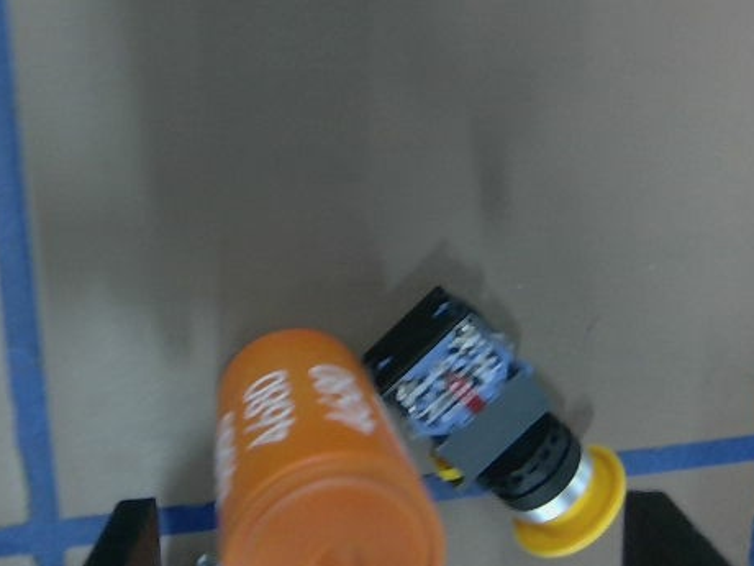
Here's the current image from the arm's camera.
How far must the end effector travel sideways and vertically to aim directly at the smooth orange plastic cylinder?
Left 1.1 cm, then down 0.0 cm
